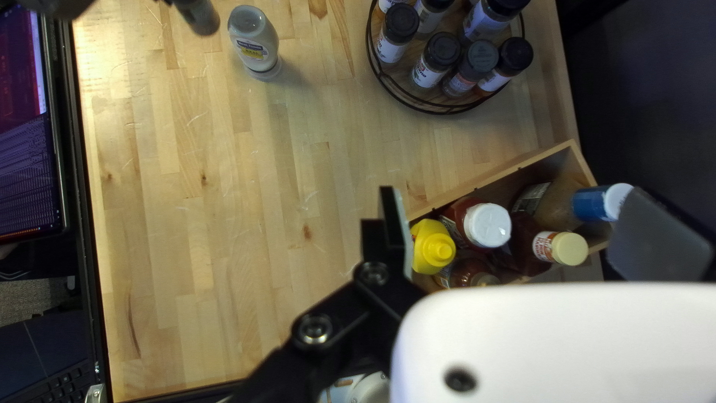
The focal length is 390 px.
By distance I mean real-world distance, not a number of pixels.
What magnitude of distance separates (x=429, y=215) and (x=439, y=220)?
1.9 centimetres

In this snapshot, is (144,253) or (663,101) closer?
(144,253)

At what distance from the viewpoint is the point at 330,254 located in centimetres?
59.6

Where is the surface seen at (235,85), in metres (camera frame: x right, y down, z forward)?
(-0.175, -0.168, 0.599)

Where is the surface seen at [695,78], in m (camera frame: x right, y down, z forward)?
(0.542, -0.183, 0.613)

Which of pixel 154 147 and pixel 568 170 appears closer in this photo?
pixel 568 170

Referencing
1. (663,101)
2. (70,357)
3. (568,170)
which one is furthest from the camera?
(70,357)

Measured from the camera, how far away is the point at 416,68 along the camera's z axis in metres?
0.554

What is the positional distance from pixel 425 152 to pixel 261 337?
37.6 cm

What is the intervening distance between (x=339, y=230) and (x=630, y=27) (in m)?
0.648

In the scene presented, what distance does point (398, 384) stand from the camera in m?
0.077

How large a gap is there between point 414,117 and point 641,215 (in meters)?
0.497

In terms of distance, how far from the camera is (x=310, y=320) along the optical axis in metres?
0.104

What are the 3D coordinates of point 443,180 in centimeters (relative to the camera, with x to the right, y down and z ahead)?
(14.8, -2.3, 61.8)

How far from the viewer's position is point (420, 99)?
0.601 m

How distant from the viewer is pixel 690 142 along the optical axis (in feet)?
2.070

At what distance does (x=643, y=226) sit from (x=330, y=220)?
0.480 meters

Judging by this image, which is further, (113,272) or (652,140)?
(652,140)

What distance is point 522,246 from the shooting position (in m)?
0.490

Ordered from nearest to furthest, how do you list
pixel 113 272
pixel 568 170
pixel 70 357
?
pixel 568 170
pixel 113 272
pixel 70 357

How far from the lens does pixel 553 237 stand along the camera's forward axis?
44.4 cm

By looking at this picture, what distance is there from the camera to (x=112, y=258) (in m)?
0.569

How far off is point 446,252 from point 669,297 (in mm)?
375
